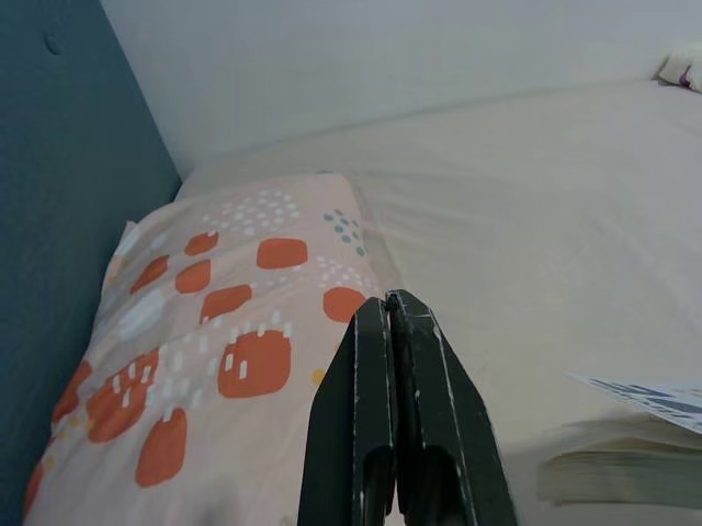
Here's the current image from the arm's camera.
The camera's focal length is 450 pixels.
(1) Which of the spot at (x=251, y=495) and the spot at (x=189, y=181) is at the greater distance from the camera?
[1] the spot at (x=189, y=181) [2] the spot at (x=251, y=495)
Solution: [1]
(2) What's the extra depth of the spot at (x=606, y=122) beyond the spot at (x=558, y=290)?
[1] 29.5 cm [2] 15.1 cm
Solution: [1]
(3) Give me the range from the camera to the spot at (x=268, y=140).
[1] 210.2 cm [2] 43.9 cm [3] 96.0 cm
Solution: [3]
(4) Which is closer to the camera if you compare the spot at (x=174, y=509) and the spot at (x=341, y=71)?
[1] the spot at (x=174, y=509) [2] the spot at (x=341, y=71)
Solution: [1]
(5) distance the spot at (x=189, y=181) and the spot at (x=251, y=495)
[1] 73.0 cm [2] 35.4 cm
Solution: [1]
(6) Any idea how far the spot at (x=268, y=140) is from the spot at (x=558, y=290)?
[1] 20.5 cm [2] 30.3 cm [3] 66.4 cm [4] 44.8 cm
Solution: [3]
